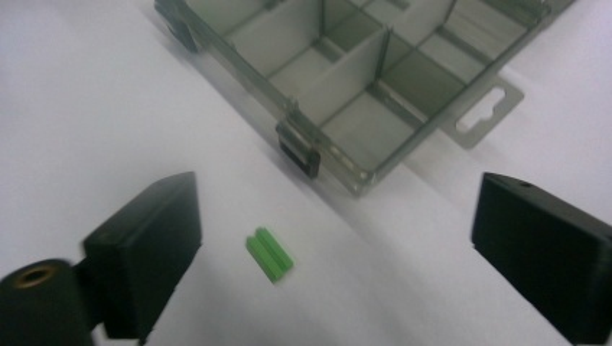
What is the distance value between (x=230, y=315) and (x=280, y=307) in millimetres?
25

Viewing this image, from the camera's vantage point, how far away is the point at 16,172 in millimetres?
186

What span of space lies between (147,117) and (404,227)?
0.164 metres

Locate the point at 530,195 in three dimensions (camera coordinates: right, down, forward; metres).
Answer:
(0.054, 0.005, 0.075)

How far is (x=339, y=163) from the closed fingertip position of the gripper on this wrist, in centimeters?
2.6

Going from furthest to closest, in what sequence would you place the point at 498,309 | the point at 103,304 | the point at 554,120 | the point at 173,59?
the point at 173,59 → the point at 554,120 → the point at 498,309 → the point at 103,304

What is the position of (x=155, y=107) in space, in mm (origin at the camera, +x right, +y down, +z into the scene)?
(-94, -41, 196)

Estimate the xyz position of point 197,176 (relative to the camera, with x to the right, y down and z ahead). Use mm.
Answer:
(-61, 2, 178)

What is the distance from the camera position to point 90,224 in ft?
0.561

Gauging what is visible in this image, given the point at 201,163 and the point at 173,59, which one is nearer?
the point at 201,163

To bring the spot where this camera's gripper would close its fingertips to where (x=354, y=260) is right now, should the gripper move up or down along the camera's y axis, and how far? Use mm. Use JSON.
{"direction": "down", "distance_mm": 37}

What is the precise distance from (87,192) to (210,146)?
0.242 ft

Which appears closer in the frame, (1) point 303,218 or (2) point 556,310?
(2) point 556,310

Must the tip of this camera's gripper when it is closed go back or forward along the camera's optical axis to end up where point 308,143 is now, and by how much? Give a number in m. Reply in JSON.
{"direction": "forward", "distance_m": 0.031}

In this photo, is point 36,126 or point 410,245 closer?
point 410,245

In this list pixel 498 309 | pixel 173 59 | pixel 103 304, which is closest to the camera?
pixel 103 304

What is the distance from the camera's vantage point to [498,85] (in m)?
0.146

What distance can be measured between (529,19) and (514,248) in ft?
0.484

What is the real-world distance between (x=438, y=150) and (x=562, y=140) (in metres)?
0.069

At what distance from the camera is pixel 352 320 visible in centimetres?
14.7

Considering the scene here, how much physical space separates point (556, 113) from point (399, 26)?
10.5cm

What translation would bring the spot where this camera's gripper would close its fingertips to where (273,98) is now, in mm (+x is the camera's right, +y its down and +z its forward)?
(-24, -42, 38)

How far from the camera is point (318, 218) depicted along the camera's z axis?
6.50 inches

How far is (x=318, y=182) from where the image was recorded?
172mm

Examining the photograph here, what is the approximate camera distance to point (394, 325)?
0.476ft

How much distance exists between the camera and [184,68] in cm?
20.6

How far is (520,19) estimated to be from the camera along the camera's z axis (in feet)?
0.551
